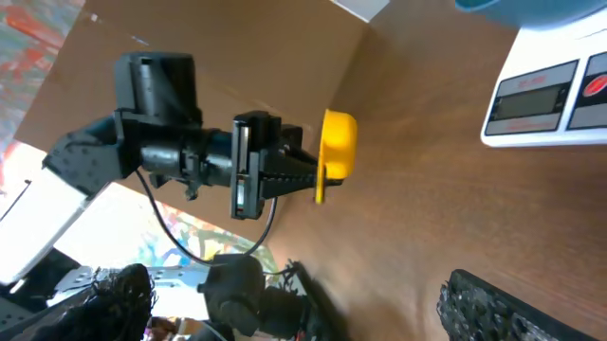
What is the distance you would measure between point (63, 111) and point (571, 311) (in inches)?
43.63

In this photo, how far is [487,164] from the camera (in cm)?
29.0

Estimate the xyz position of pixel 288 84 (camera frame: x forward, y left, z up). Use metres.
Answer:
(0.978, 0.038, 0.271)

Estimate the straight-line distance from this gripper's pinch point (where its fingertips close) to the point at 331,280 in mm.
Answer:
405

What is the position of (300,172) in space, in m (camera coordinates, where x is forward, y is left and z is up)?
(0.286, 0.001, -0.003)

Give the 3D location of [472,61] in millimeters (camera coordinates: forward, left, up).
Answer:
(382, -215, 136)

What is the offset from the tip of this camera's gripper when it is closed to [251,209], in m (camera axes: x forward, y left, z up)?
(0.199, 0.046, -0.003)

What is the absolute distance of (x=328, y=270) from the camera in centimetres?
49.5

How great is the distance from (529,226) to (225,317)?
33.7cm

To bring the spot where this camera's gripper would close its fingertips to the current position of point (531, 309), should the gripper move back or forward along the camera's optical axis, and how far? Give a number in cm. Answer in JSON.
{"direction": "back", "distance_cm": 2.8}

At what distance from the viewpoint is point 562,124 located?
0.721ft

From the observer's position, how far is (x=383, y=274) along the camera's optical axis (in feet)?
1.184

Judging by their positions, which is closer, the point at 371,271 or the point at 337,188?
the point at 371,271

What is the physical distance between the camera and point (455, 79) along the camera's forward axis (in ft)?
1.314

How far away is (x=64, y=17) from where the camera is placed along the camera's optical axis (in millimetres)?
2156

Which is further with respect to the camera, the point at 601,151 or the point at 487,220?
the point at 487,220

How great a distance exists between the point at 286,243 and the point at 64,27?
2467mm

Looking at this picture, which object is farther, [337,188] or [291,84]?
[291,84]

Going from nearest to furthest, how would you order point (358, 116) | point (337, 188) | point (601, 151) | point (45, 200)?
point (601, 151) → point (45, 200) → point (337, 188) → point (358, 116)

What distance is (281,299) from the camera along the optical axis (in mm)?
417

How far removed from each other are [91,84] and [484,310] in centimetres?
106.6

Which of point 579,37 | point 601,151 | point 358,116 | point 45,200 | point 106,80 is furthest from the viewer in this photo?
point 106,80

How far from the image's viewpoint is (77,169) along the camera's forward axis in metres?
0.299

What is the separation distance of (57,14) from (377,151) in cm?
267.7

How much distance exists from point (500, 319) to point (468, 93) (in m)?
0.355

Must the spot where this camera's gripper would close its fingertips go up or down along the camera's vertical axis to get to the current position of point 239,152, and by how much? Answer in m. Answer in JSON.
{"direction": "up", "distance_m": 0.050}

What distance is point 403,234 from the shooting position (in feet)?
1.181
